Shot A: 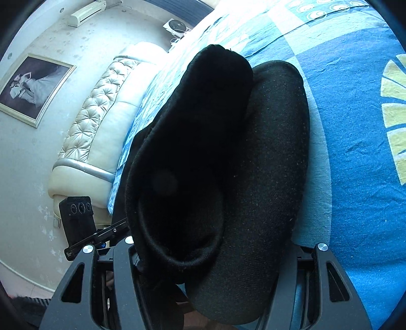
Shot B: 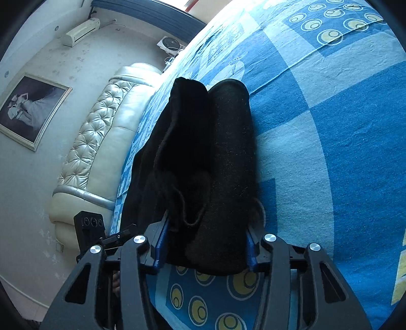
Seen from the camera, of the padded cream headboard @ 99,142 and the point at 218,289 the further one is the padded cream headboard @ 99,142.
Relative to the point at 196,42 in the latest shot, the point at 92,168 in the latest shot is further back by 24.0 cm.
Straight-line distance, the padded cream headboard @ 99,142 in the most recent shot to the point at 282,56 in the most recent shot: 132.0 cm.
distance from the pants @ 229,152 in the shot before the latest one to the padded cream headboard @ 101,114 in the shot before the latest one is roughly 131.9 cm
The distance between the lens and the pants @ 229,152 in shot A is 8.5 cm.
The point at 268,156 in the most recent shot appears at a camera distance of 10.1 cm.
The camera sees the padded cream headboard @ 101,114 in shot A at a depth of 99.3 cm.
